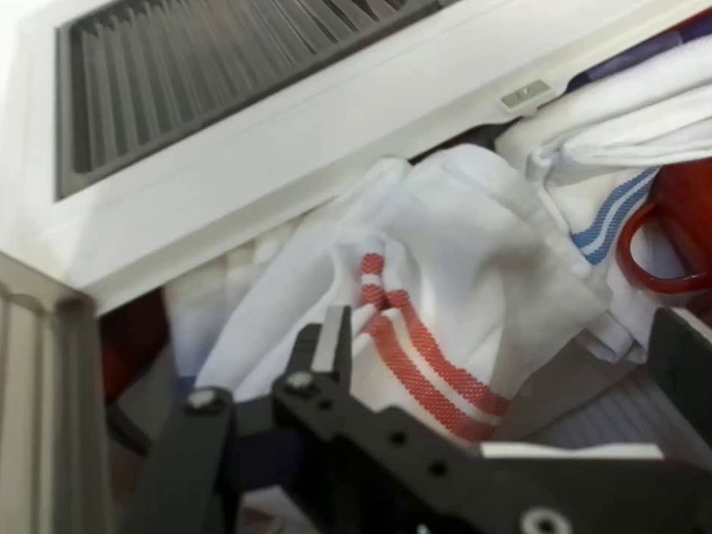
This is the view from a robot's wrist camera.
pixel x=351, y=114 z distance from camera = 22.2 centimetres
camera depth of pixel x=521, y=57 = 20.8 centimetres
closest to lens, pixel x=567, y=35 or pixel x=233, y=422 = pixel x=233, y=422
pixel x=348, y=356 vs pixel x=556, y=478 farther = pixel x=348, y=356
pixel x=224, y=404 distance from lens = 10.7 centimetres
